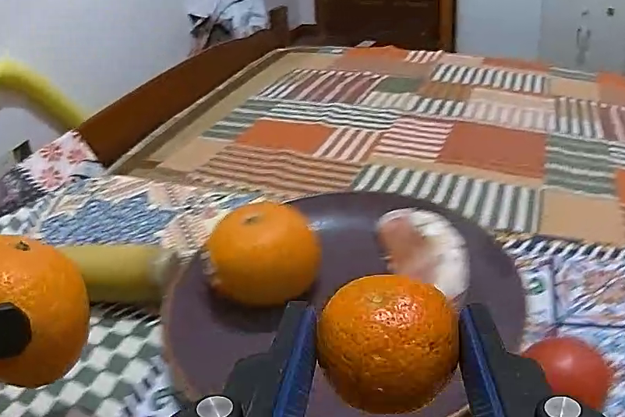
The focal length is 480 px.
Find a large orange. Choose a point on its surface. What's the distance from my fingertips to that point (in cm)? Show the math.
Where the fingertips would meet: pixel (385, 334), depth ~ 12.9 cm
Large orange: pixel (386, 330), depth ~ 10.7 cm
Ahead = object depth - fingertip depth = 10.7 - 12.9 = -2.2 cm
Right of the fingertips ~ 0.0 cm
Down from the fingertips ~ -0.7 cm
Straight-line distance = sqrt(ahead**2 + right**2 + down**2) = sqrt((-2.2)**2 + 0.0**2 + (-0.7)**2) = 2.3 cm
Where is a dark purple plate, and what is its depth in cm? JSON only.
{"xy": [208, 333], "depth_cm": 23.8}
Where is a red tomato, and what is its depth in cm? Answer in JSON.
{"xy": [576, 372], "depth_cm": 17.7}
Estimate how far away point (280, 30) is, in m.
1.390
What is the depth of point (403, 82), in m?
1.111
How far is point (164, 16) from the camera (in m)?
1.675
